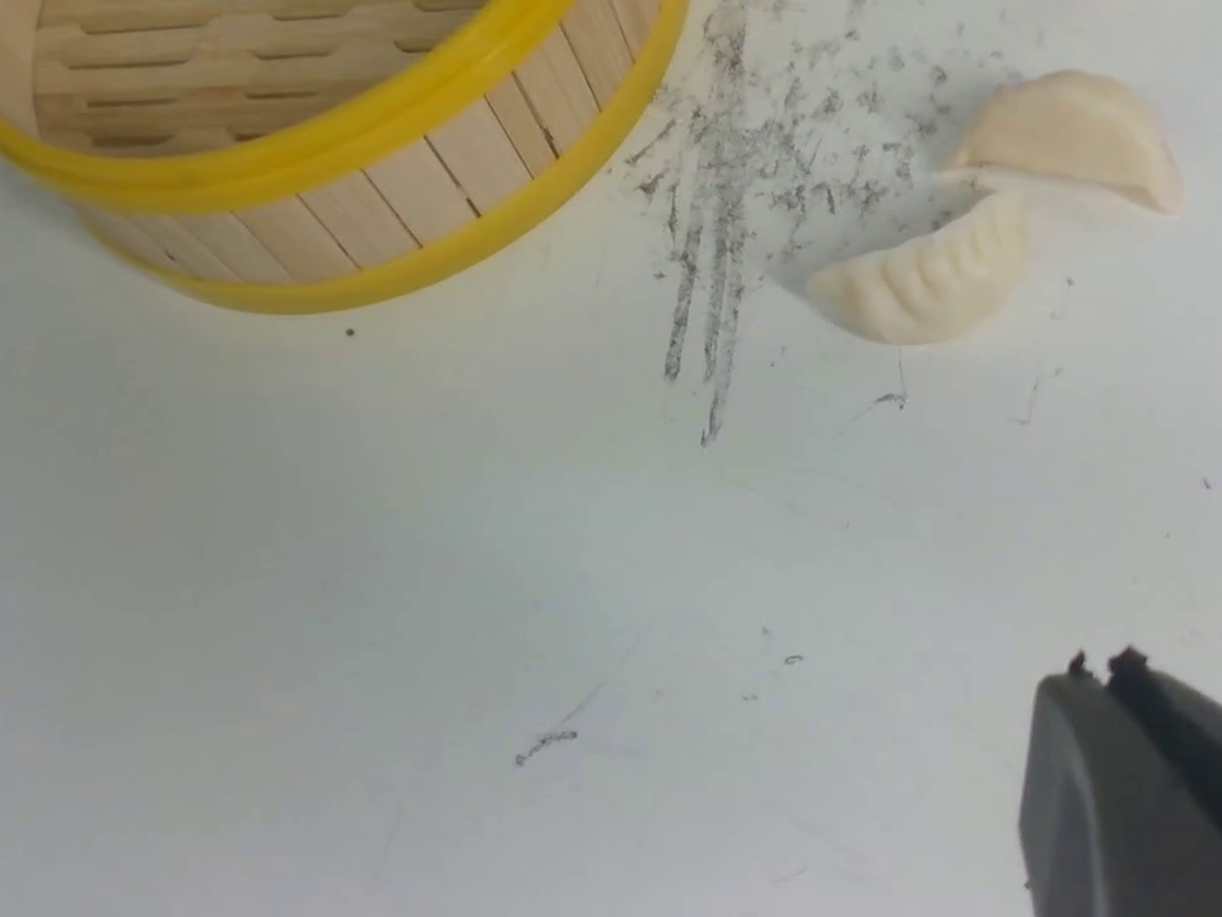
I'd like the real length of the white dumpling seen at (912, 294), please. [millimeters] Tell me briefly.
In real life, the white dumpling seen at (912, 294) is about 48 mm long.
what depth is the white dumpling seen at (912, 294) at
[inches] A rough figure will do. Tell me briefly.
Measured from the camera, the white dumpling seen at (912, 294) is 11 in away.
